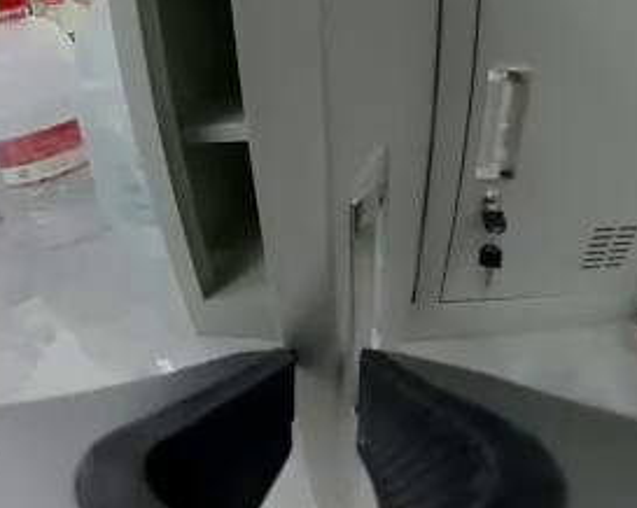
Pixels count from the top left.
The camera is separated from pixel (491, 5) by 21.8cm.
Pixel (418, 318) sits 42.8cm from the camera.
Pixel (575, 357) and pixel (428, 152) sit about 35.8cm from each other.
